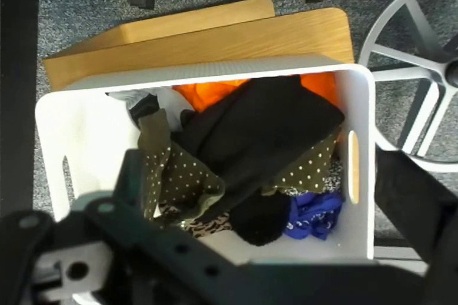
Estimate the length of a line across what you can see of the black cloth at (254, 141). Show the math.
Physical span ~ 11.9 cm
Edge pixels: (225, 97), (276, 174)
Span in pixels = sqrt((276 - 225)**2 + (174 - 97)**2) = 92 px
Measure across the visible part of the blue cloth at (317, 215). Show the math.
Physical span ~ 7.2 cm
Edge pixels: (289, 215), (338, 216)
Span in pixels = sqrt((338 - 289)**2 + (216 - 215)**2) = 49 px
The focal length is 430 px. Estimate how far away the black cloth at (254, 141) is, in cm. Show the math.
Distance = focal length * physical span / span in pixels = 430 * 11.9 / 92 = 55.6 cm
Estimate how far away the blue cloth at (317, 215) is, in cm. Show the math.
Distance = focal length * physical span / span in pixels = 430 * 7.2 / 49 = 63.2 cm
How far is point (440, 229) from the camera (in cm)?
12.1
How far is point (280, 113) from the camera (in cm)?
54.4
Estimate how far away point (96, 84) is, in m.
0.514
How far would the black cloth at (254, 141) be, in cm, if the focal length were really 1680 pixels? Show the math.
Distance = focal length * physical span / span in pixels = 1680 * 11.9 / 92 = 217.3 cm
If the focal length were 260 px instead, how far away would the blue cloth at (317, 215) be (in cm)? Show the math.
Distance = focal length * physical span / span in pixels = 260 * 7.2 / 49 = 38.2 cm
